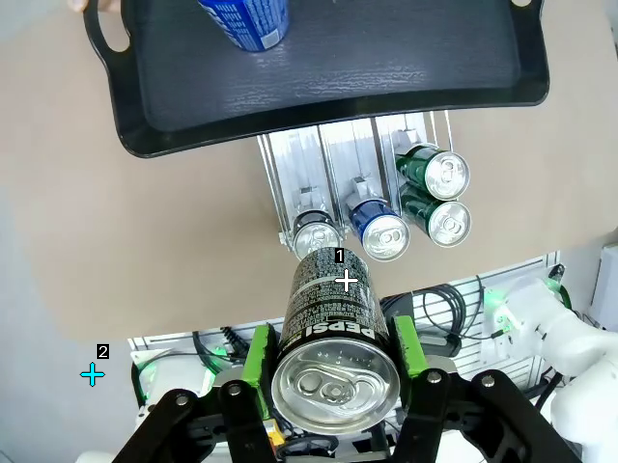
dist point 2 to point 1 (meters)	2.125
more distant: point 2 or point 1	point 2
